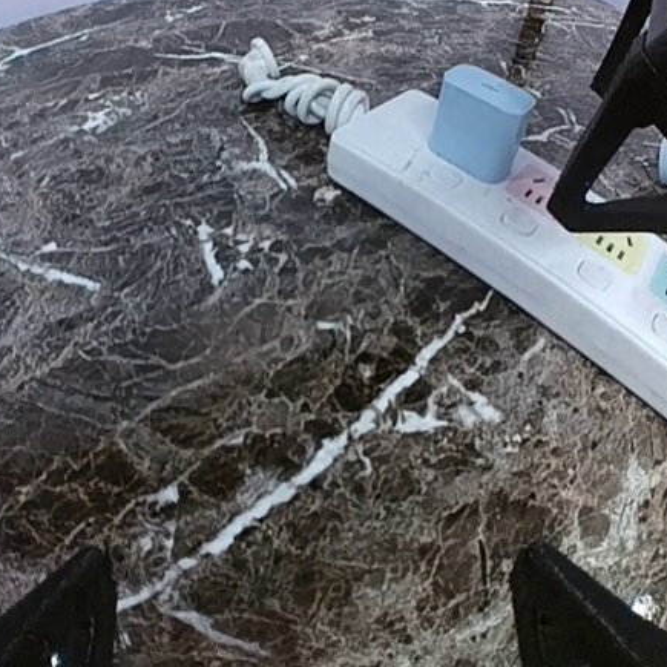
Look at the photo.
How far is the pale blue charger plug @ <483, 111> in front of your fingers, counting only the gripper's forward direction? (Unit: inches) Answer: approx. 7 inches
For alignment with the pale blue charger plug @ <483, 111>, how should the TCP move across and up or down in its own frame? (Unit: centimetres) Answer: 8 centimetres right / 8 centimetres up
